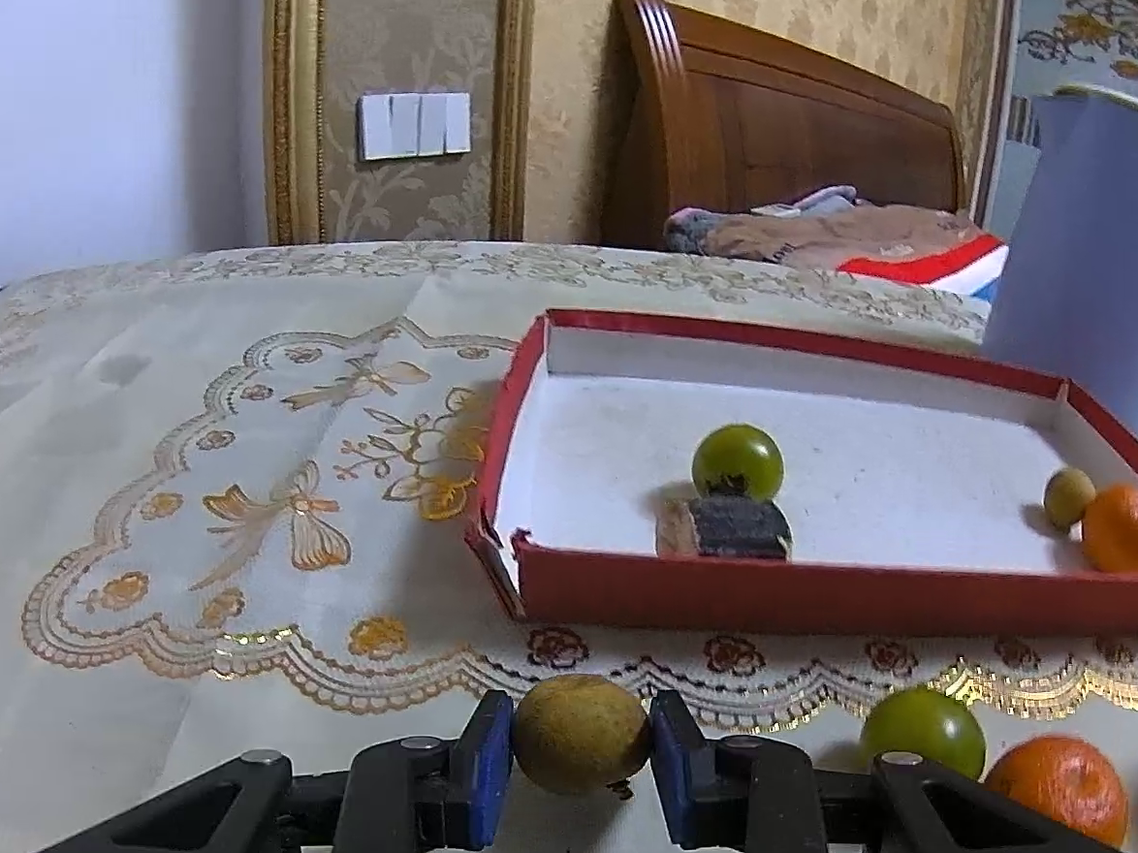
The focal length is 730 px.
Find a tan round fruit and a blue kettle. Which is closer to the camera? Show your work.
Tan round fruit: at (579, 731), depth ~ 13.8 cm
Blue kettle: at (1096, 302), depth ~ 37.0 cm
Depths: 13.8 < 37.0
Closer: tan round fruit
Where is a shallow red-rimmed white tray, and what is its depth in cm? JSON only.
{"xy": [924, 460], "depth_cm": 32.2}
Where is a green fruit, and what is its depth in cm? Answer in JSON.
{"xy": [929, 722], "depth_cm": 15.7}
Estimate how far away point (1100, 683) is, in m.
0.206
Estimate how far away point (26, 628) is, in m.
0.193
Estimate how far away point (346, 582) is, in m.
0.227
